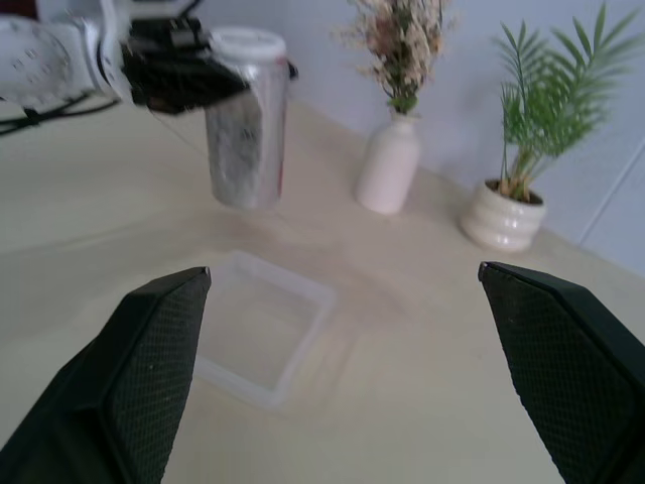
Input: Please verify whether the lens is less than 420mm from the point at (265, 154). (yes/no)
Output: Yes.
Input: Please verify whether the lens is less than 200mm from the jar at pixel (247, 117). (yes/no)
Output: No.
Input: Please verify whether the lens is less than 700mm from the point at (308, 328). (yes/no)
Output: Yes.
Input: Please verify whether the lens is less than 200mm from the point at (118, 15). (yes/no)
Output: No.
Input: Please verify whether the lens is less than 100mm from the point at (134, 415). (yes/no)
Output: Yes.
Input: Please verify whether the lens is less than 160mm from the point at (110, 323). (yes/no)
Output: Yes.
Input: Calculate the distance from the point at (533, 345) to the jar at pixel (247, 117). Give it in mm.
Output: 272
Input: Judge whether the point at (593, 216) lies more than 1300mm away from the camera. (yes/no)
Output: No.
